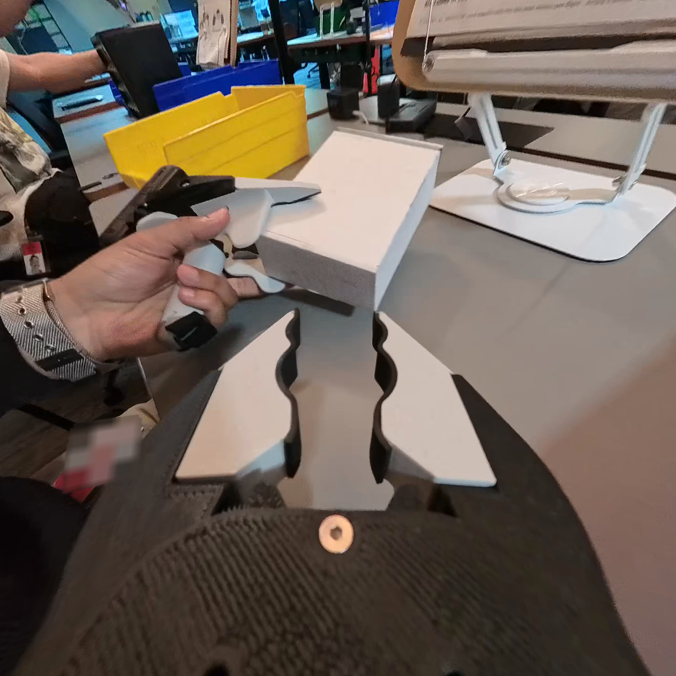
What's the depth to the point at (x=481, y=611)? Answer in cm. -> 4 cm
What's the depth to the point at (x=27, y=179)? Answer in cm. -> 86 cm
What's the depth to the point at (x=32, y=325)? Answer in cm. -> 18 cm
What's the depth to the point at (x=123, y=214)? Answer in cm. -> 25 cm
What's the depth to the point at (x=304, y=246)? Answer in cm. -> 20 cm
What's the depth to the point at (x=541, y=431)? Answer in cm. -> 18 cm
